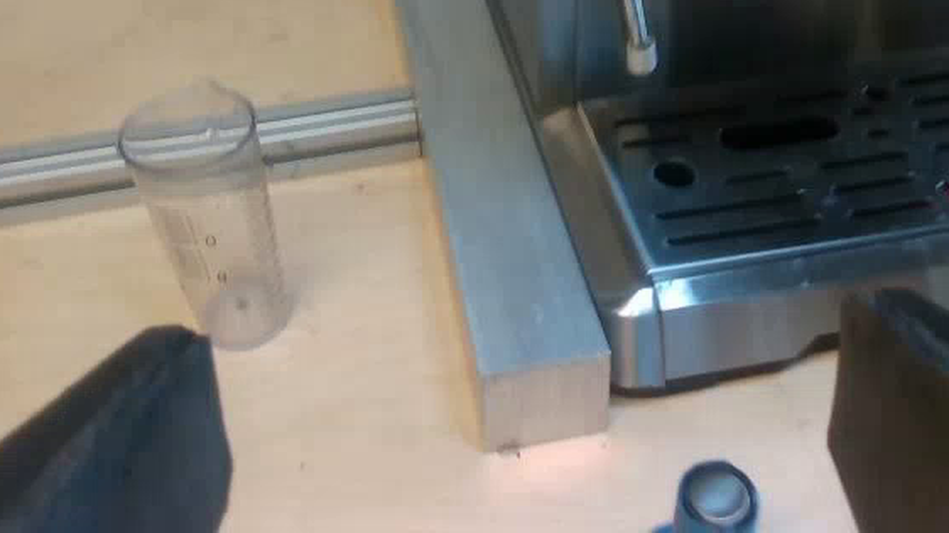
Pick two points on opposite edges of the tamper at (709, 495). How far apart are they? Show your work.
Physical size: about 2.4 cm
Endpoints: (676, 495), (757, 495)
Size in the image = 757 - 676 = 81 px
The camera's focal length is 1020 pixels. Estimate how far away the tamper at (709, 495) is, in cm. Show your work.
Distance = focal length * physical size / size in the image = 1020 * 2.4 / 81 = 30.2 cm
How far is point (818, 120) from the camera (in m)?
0.469
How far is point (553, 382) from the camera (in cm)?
38.4
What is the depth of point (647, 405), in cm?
42.0
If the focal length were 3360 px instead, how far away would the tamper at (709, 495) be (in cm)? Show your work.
Distance = focal length * physical size / size in the image = 3360 * 2.4 / 81 = 99.6 cm
